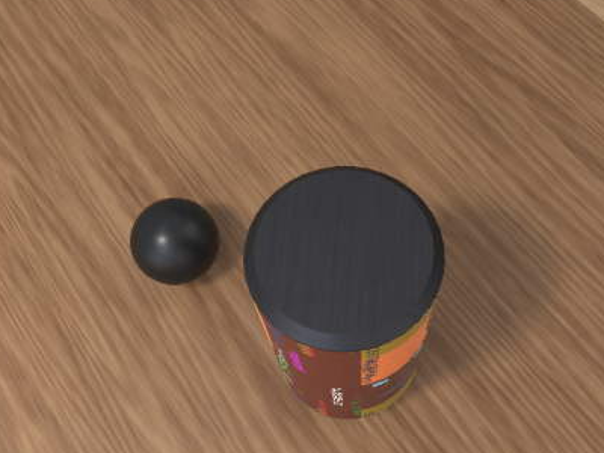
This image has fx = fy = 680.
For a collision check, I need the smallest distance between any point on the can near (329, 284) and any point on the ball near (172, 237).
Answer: Approximately 4.3 centimeters
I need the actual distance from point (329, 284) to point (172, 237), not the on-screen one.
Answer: Approximately 12.3 centimeters
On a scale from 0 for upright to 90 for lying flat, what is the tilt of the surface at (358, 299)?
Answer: Approximately 90°
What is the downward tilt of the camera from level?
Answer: Approximately 64°
